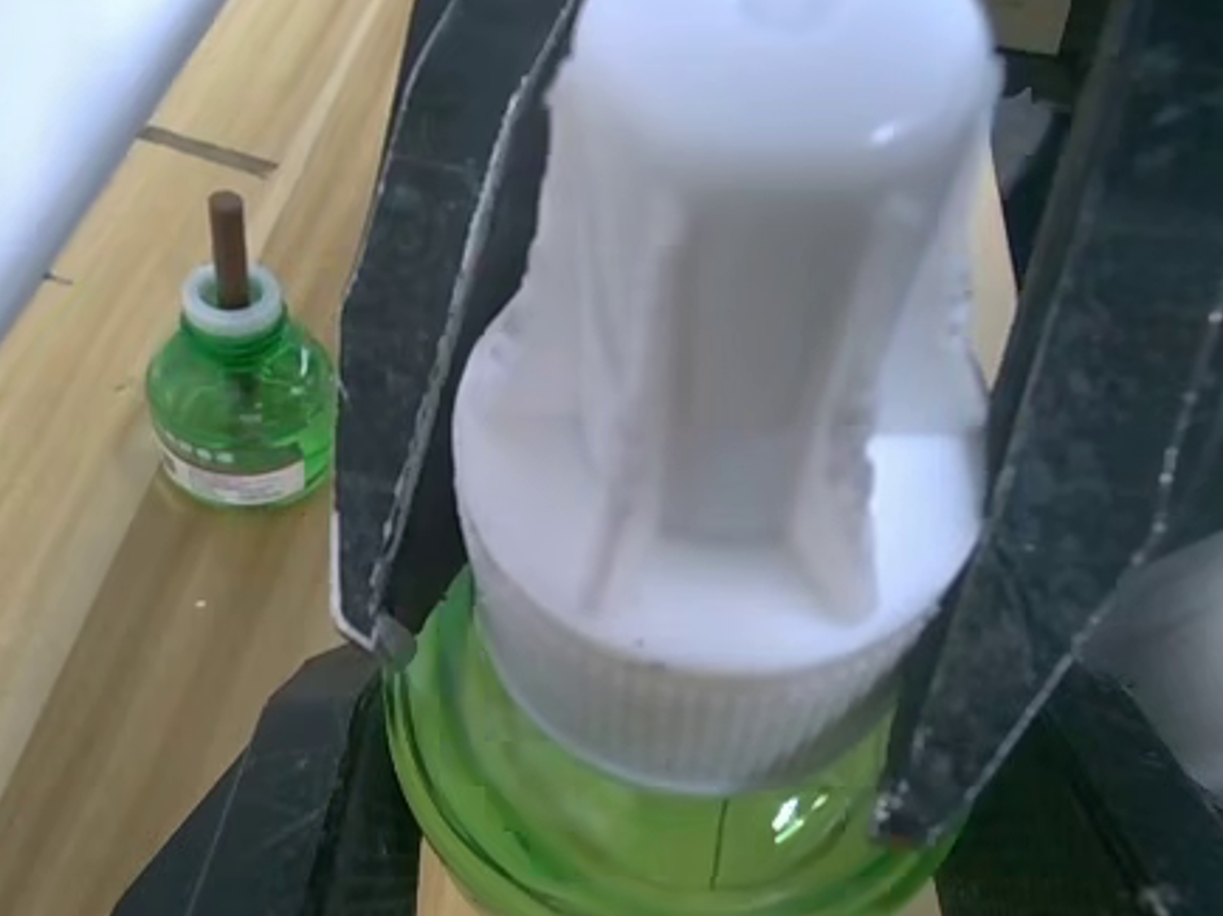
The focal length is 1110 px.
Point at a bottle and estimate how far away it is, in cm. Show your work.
Location: (240, 379)
Edge pixels: (242, 238), (242, 505)
Span in pixels = 505 - 238 = 267 px
Real span ≈ 6.7 cm
Distance = focal length * real span / span in pixels = 1110 * 6.7 / 267 = 27.9 cm
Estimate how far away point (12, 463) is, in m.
0.293
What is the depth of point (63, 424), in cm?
30.2
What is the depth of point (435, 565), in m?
0.073
